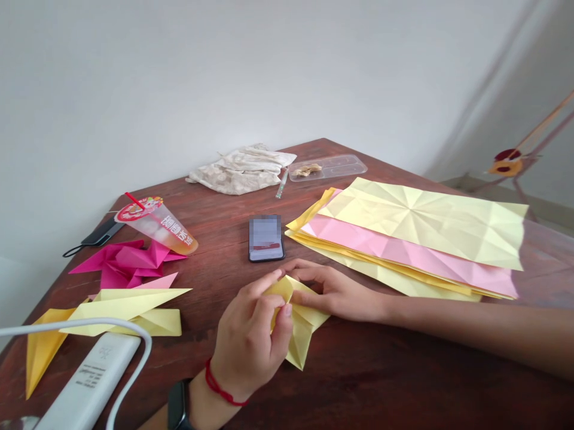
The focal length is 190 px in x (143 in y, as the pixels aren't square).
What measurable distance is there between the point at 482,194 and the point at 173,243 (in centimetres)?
167.1

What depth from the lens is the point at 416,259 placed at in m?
0.33

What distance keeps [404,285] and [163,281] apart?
406 millimetres

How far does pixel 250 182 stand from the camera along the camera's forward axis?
562 mm

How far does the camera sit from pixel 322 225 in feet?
1.32

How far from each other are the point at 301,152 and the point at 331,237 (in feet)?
1.82

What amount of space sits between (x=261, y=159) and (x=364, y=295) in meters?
0.59

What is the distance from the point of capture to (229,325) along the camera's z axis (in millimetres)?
205

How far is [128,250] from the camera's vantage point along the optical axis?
0.37 metres

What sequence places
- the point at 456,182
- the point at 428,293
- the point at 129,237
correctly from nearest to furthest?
the point at 428,293 < the point at 129,237 < the point at 456,182

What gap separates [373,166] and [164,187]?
78.6cm

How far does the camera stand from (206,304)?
308 millimetres

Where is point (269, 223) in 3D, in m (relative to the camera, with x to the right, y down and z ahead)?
(-0.041, 0.027, 0.424)

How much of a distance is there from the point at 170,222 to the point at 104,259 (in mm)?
267

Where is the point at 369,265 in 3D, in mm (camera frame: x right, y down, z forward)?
(132, 111, 337)

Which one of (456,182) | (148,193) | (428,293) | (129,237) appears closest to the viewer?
(428,293)

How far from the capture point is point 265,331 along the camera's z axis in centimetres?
19.4

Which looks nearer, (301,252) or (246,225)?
(301,252)

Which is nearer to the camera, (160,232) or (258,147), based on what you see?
(160,232)

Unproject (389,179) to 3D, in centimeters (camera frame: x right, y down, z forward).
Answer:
(25.6, -12.2, 53.5)

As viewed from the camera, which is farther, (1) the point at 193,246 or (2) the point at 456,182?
(2) the point at 456,182

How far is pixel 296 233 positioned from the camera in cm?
39.7

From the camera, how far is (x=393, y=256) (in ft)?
1.11
